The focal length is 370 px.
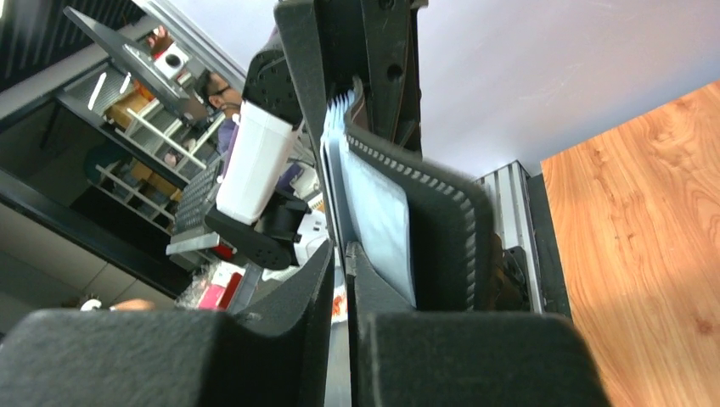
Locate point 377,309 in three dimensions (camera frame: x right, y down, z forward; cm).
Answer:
(0.4, 2.3, 7.9)

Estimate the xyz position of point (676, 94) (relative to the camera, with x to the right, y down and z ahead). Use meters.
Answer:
(0.487, -0.163, 0.551)

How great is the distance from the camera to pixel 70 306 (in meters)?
3.79

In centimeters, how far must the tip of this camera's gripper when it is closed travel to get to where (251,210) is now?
31.3

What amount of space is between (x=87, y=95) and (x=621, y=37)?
4856 mm

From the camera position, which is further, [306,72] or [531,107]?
[531,107]

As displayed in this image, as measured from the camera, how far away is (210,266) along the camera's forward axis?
12.651ft

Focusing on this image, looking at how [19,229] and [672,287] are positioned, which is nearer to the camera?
[672,287]

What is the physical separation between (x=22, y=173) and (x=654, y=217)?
490.4cm

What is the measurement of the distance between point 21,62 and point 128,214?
5.634 ft

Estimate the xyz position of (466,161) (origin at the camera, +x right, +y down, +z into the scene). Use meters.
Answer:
(0.219, -0.080, 0.729)

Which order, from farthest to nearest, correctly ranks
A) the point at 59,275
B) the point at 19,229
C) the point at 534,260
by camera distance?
1. the point at 59,275
2. the point at 19,229
3. the point at 534,260

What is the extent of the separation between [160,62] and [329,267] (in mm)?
684

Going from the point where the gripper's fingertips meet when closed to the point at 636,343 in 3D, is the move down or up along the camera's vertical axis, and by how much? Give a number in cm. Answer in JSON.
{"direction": "down", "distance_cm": 13.0}

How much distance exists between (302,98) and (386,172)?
96 millimetres

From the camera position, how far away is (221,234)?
461mm

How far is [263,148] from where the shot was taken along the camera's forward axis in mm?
372

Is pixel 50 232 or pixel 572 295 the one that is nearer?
pixel 572 295

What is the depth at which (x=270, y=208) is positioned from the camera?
485mm

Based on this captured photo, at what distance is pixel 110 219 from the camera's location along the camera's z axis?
3.98 metres

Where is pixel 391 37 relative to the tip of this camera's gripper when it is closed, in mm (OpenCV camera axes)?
(23, -97, 24)

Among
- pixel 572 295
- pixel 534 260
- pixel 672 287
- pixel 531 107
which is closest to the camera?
pixel 672 287

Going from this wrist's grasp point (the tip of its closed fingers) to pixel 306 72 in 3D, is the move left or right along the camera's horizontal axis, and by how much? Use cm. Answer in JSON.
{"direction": "left", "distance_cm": 1.9}

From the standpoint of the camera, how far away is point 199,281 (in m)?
3.72

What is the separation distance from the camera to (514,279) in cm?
50.5

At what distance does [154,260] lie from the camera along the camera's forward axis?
4073mm

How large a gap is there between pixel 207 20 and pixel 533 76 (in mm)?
556
